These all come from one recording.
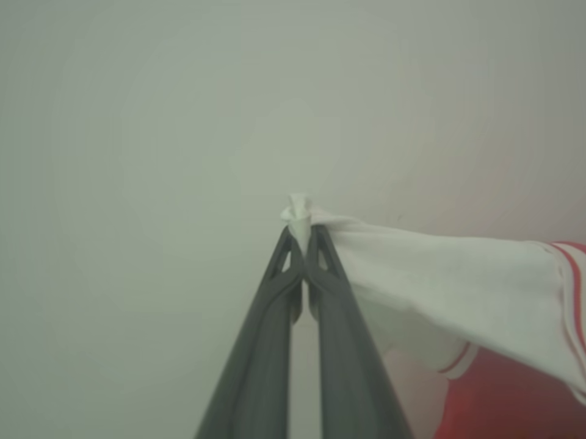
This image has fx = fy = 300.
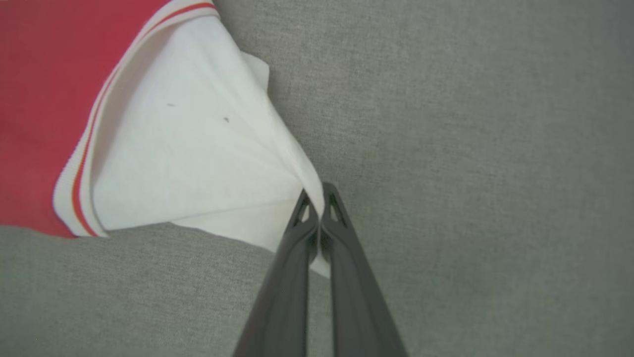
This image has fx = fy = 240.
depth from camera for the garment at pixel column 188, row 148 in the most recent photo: 14.5 centimeters
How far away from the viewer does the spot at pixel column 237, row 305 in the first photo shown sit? 29.8 centimeters
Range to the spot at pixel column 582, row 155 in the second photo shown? 15.9 centimeters
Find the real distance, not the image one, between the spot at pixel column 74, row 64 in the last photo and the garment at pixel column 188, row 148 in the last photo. 10.2 centimeters
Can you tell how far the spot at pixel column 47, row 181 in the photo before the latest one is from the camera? 26.6 centimeters
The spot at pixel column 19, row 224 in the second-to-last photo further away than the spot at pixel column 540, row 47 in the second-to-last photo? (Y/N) Y
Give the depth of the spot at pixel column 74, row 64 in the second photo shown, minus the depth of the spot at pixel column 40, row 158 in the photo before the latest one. -11.0 centimeters
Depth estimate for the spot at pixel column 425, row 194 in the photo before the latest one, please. 27.1 centimeters
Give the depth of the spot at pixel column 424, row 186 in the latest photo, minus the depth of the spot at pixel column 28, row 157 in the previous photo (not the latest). -10.9 centimeters
